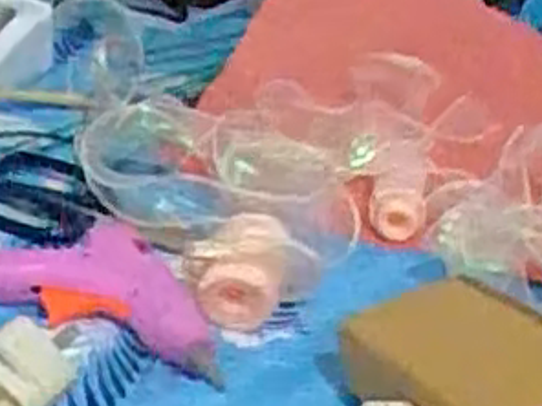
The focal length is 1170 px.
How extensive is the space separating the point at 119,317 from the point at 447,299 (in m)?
0.149

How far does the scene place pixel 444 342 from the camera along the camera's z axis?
0.540m

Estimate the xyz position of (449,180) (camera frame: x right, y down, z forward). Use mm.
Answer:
(97, -13, 643)

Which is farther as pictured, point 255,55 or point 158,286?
point 255,55

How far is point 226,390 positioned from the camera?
50.8 centimetres

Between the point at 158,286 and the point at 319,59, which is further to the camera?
the point at 319,59

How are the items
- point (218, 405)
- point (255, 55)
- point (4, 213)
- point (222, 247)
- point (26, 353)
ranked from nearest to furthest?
point (26, 353) < point (218, 405) < point (222, 247) < point (4, 213) < point (255, 55)

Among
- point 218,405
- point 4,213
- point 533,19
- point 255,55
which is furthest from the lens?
point 533,19

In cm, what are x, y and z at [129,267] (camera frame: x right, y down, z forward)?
(-6.7, 3.1, 55.0)

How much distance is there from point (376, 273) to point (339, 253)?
0.020 m

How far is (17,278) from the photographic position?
0.531m

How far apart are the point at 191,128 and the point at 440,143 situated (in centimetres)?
14.2

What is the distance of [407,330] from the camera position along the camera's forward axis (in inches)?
21.17

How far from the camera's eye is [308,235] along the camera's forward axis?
1.873 ft

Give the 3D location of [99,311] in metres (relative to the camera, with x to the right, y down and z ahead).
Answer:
(-0.078, 0.050, 0.532)

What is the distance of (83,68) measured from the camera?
787 mm

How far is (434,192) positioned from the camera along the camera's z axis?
2.112 feet

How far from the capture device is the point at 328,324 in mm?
541

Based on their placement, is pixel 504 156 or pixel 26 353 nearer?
pixel 26 353

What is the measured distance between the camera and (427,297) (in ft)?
1.747

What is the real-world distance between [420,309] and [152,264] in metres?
0.128

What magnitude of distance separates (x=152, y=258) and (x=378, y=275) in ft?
0.358

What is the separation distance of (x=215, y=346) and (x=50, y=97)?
257mm
